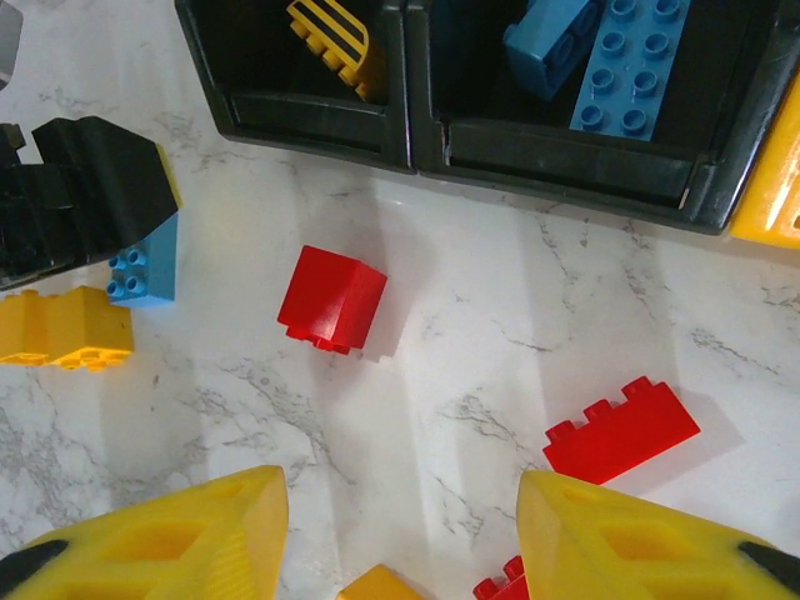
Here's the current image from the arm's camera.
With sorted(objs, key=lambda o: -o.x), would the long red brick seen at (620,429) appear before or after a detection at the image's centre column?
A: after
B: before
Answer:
B
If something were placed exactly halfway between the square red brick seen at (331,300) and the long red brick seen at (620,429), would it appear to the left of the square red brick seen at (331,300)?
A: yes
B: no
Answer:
B
